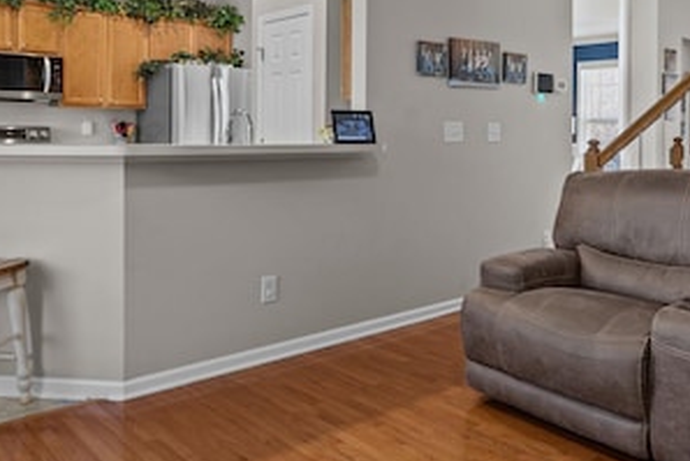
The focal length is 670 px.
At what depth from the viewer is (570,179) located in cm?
334

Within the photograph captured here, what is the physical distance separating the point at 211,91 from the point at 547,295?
4.13 meters

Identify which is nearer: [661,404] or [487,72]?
[661,404]

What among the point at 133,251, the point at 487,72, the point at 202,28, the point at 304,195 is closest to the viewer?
the point at 133,251

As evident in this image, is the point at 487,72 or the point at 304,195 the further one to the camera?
the point at 487,72

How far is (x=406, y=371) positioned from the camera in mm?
3398

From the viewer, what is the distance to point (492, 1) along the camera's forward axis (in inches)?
173

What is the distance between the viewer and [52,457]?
249cm

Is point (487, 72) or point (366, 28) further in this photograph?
point (487, 72)

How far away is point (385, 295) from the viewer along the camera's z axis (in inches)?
159

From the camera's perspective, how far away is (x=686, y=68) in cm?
677

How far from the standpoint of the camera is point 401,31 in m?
3.87

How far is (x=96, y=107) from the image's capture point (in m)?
6.25

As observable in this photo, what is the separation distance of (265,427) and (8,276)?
3.95 feet

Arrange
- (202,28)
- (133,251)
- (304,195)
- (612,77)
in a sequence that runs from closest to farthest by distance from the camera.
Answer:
(133,251), (304,195), (202,28), (612,77)

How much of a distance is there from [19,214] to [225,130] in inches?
128

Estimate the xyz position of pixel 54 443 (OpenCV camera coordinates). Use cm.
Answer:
(-109, 78, 260)

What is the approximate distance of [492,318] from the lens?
2.82 m

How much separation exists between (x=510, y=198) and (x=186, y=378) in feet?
8.67

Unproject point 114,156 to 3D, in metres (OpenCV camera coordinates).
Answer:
(-0.99, -0.32, 2.81)

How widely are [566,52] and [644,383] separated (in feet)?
10.9

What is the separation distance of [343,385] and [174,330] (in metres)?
0.82

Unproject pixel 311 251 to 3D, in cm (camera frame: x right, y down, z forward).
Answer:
(-18, 9, 362)
